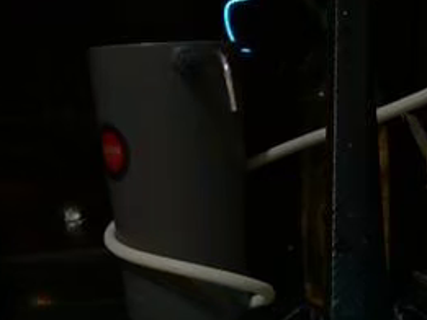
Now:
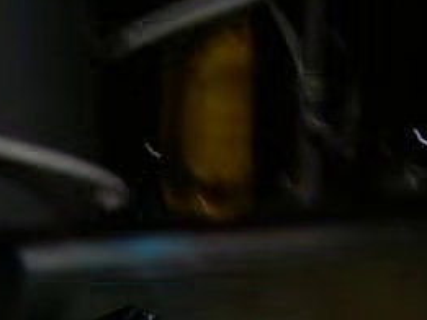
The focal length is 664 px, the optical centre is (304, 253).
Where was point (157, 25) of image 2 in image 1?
[299, 141]
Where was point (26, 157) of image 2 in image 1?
[189, 273]
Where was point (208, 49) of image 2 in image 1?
hidden
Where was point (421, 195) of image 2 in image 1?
out of view
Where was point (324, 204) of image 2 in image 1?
out of view
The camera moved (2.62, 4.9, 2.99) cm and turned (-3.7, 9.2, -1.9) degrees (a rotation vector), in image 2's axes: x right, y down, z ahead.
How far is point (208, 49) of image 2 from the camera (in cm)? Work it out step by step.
Same point in image 1: hidden, so can't triangulate
Estimated depth ~ 55.6 cm
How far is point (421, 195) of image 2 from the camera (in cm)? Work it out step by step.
Same point in image 1: out of view, so can't triangulate
Estimated depth ~ 66.7 cm
